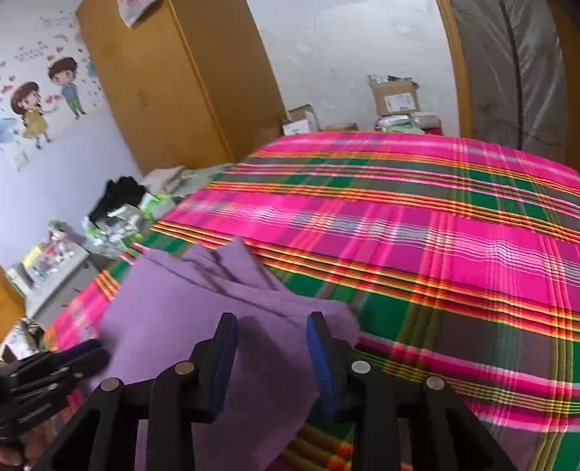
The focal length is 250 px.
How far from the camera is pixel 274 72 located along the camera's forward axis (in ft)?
4.025

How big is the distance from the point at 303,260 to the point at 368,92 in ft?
3.889

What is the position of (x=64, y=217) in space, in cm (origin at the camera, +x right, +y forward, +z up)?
(-125.9, 100.7, 13.2)

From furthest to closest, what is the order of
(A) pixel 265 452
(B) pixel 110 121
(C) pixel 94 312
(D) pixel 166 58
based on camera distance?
(B) pixel 110 121 → (D) pixel 166 58 → (C) pixel 94 312 → (A) pixel 265 452

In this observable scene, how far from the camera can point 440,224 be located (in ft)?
0.774

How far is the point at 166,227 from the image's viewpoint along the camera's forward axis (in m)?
0.405

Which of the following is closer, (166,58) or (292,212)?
(292,212)

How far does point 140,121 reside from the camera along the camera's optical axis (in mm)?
1101

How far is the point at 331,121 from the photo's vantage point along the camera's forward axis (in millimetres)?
1288

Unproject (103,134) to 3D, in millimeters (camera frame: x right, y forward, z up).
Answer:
(-1121, 1154, 649)

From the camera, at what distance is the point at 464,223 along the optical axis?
0.227 meters

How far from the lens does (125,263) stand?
0.351m

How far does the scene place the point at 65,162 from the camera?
971 millimetres

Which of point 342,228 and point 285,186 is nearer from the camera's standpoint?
point 342,228

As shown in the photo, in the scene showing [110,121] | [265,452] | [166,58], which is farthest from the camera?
[110,121]

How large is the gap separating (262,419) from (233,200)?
34.2 cm

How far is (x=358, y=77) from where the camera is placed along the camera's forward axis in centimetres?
105.5

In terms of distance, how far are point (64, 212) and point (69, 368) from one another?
1.421 m

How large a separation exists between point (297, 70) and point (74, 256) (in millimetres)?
1437

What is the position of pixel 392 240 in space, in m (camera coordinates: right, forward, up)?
(0.103, 0.239, -0.004)

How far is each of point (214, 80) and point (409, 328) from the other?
3.615ft

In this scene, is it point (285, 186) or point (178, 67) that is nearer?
point (285, 186)

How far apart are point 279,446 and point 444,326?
13.7 cm
